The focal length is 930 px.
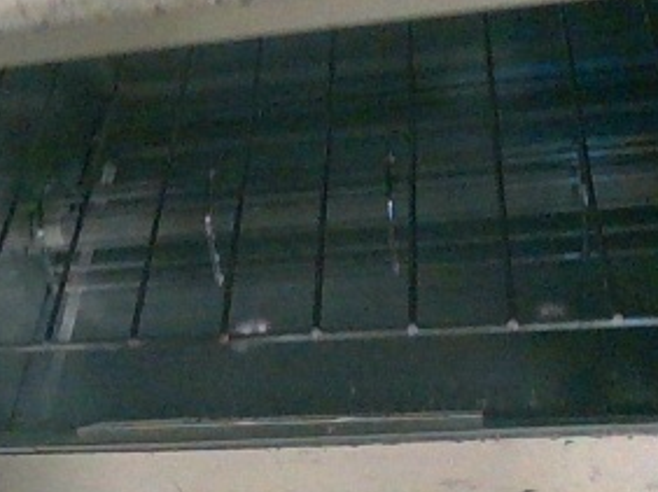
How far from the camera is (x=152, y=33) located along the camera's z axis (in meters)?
0.118

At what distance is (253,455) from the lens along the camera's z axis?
107 millimetres

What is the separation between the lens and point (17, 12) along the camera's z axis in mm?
117

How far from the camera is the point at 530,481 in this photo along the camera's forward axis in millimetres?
103

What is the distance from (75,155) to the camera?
0.306 m

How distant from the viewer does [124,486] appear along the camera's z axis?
10.6cm

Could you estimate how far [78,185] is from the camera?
30.1 centimetres

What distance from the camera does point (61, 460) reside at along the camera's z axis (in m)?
0.107

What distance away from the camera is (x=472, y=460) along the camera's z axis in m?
0.105
